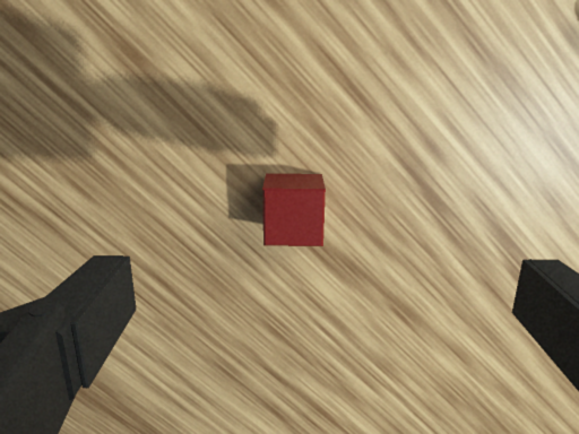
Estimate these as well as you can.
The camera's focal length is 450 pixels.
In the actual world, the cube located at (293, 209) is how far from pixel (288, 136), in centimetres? My estimate is 4.1 cm.
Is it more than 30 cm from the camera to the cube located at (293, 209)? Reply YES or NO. NO
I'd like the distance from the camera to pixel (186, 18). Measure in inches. That's 8.2 in.
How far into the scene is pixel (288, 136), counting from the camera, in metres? It's roughly 0.227 m from the lens.
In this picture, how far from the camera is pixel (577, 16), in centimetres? Pixel (577, 16) sits about 20.7 cm away.
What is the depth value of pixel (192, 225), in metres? Roughly 0.244 m.
